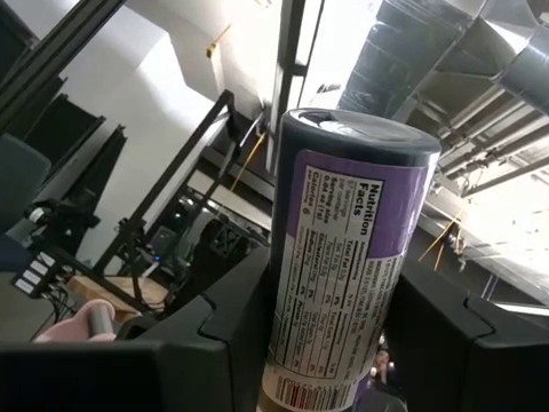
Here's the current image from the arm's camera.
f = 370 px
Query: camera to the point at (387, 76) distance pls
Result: 2.29 meters
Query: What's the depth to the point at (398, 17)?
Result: 1.84 meters
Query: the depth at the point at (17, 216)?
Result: 2.51 meters
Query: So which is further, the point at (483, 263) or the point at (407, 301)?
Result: the point at (483, 263)
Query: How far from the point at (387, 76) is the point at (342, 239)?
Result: 2.47 meters
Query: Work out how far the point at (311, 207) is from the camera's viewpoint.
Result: 0.07 meters
